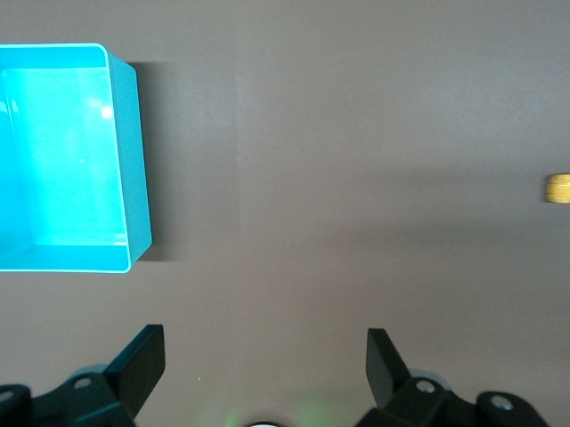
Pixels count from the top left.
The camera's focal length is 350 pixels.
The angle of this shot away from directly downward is 13 deg.
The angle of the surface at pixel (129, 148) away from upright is 5 deg.
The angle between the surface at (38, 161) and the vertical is 90 deg.
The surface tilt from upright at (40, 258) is 4 deg.
